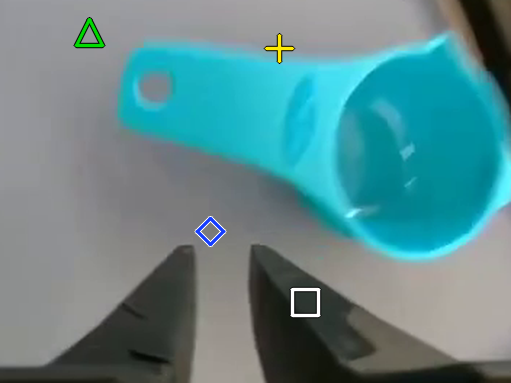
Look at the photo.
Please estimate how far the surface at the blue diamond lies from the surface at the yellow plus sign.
Roughly 76 mm.
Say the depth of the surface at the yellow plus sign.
Roughly 188 mm.
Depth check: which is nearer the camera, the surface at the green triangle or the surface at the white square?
The surface at the white square.
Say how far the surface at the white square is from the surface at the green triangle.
Roughly 126 mm.
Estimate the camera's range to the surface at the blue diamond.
Roughly 180 mm.
